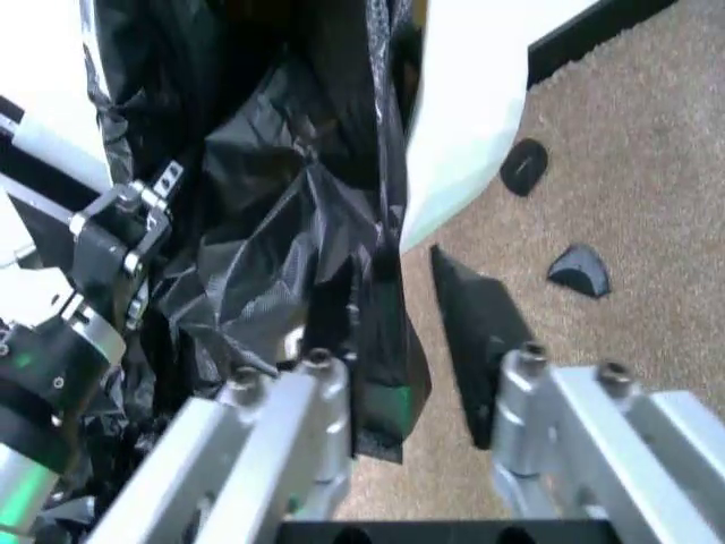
what is distance of the spot at (681, 236) to the camera
Answer in centimetres.
approximately 38.0cm

what is distance of the spot at (25, 290) to the camera
Answer in centimetres.
approximately 19.7cm

what is distance of the spot at (632, 95) to the camera
Answer in centimetres.
approximately 45.4cm

what is distance of the spot at (64, 54) to the camera
Answer in centimetres.
approximately 58.6cm

what is distance of the spot at (139, 235) to the camera
Answer in centimetres.
approximately 22.6cm

what is distance of the spot at (707, 313) to the camera
Answer in centimetres.
approximately 34.9cm

i need the depth for the spot at (205, 186)
Answer in centimetres.
approximately 27.3cm

How far is the spot at (681, 236) away from the spot at (25, 290)? Answer in centimetres.
approximately 55.6cm

